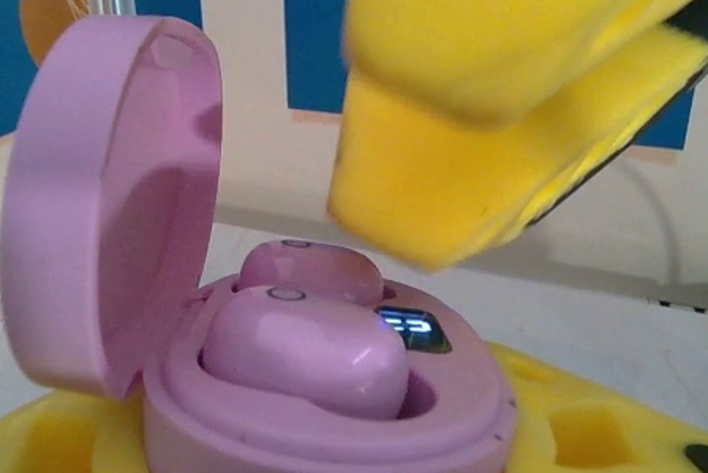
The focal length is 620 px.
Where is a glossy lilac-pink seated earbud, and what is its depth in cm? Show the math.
Pixel: (278, 339)
Opposite edges: (212, 320), (408, 377)
Size in the image = √((408 - 212)² + (377 - 320)²) = 204 px
Physical size ≈ 2.0 cm
Distance = focal length × physical size / size in the image = 620 × 2.0 / 204 = 6.1 cm
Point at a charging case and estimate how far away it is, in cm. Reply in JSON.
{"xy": [299, 469], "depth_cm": 4.8}
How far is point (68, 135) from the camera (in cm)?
4.9
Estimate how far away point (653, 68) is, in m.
0.08
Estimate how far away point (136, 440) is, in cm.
6.3
